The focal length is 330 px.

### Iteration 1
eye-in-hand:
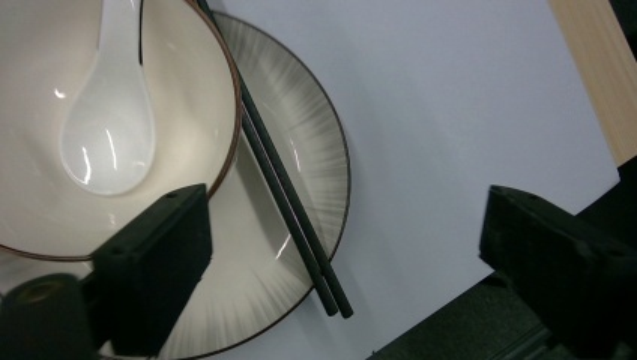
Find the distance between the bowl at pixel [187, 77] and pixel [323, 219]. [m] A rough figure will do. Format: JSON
{"answer_m": 0.10}


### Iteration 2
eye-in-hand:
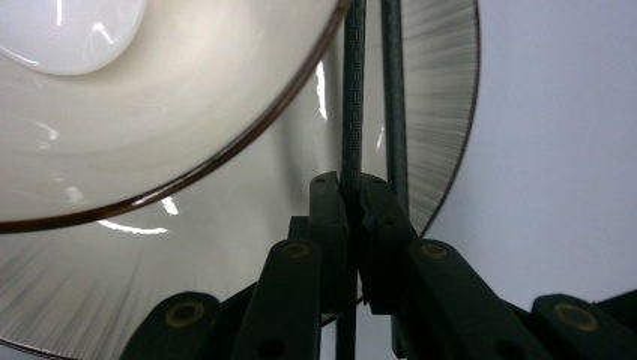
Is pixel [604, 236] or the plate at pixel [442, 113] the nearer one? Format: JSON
{"answer": "plate at pixel [442, 113]"}


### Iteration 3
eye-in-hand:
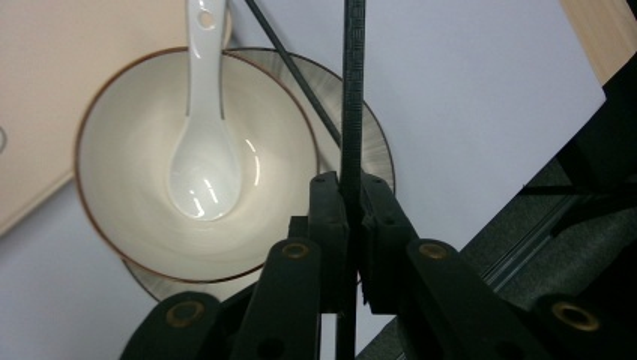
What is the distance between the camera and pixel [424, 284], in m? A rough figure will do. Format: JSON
{"answer_m": 0.06}

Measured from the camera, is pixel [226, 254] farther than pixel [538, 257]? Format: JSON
{"answer": false}

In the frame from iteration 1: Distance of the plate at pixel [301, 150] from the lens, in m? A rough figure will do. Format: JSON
{"answer_m": 0.19}


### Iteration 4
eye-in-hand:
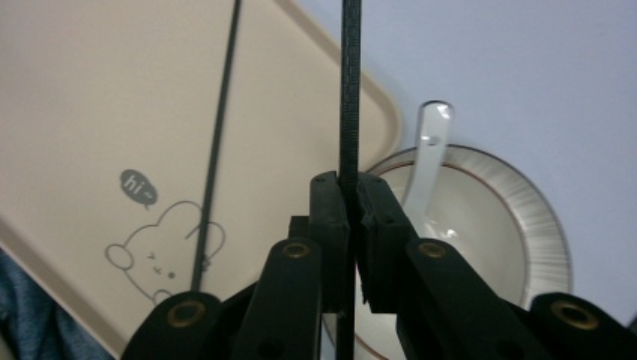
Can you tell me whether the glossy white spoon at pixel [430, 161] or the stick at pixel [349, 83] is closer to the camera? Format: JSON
{"answer": "stick"}

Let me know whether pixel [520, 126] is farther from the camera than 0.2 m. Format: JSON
{"answer": true}

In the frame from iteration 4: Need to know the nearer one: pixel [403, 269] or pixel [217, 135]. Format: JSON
{"answer": "pixel [403, 269]"}

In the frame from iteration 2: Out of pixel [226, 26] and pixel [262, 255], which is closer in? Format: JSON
{"answer": "pixel [226, 26]"}

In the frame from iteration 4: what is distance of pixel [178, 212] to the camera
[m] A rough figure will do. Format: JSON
{"answer_m": 0.24}

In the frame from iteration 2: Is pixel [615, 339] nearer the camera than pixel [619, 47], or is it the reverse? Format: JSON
{"answer": "pixel [615, 339]"}

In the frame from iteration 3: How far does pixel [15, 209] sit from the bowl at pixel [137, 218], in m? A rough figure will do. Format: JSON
{"answer_m": 0.09}

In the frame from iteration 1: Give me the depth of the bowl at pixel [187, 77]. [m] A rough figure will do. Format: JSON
{"answer_m": 0.16}

